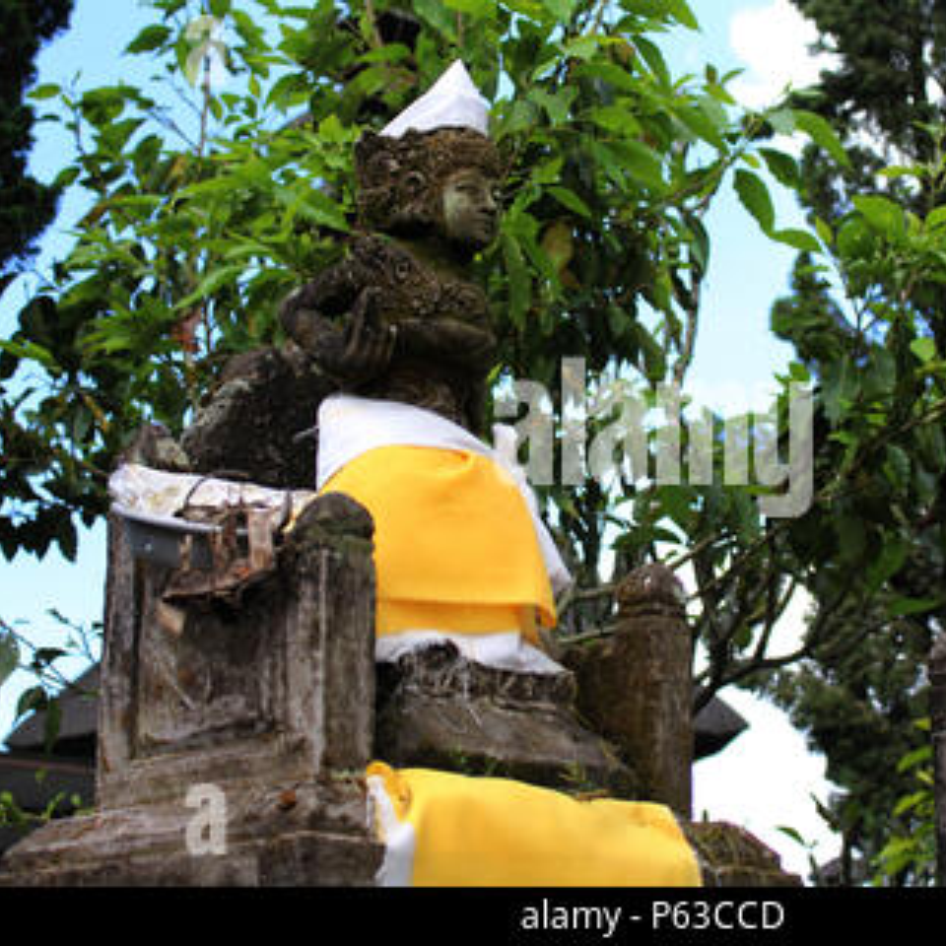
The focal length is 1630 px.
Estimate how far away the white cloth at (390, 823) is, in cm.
350.4
